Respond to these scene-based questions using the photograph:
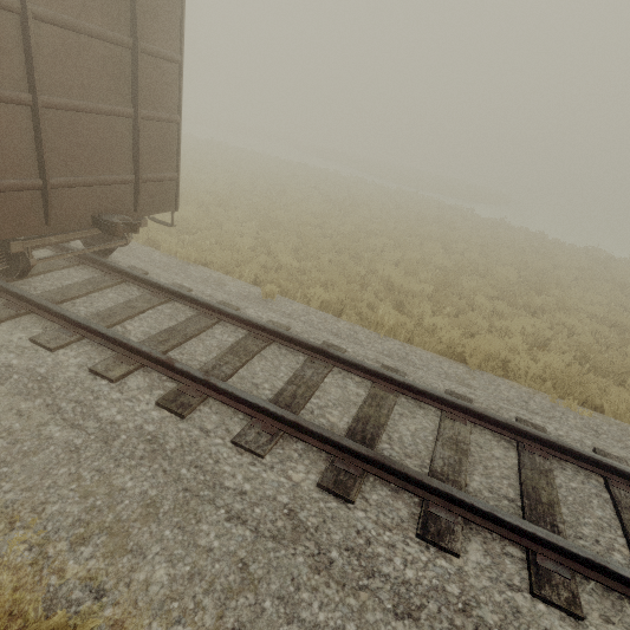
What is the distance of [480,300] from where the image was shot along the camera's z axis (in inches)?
380

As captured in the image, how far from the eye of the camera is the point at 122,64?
5208mm

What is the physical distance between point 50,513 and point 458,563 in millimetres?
3454

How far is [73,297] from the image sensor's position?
586 cm

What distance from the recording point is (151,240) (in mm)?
9493

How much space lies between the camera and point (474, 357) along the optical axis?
6593 mm

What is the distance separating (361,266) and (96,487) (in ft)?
29.7

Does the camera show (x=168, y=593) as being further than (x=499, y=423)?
No

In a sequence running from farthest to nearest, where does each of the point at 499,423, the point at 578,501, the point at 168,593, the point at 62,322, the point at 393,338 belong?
the point at 393,338 > the point at 62,322 > the point at 499,423 > the point at 578,501 > the point at 168,593

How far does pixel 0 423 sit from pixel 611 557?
609cm

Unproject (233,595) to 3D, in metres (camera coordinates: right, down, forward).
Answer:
(-0.61, 2.10, 2.91)

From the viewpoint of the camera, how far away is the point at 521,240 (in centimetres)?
1966

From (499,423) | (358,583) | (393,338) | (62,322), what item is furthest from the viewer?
(393,338)

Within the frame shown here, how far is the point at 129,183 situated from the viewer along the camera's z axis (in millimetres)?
5986

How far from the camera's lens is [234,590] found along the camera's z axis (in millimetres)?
2934

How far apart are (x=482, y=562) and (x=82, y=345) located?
5.06m

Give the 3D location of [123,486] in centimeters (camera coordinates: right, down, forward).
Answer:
(-173, 155, 353)

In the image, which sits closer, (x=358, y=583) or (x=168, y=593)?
(x=168, y=593)

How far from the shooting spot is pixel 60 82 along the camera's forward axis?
4602mm

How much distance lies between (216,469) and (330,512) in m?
1.15

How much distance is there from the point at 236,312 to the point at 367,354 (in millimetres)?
2161
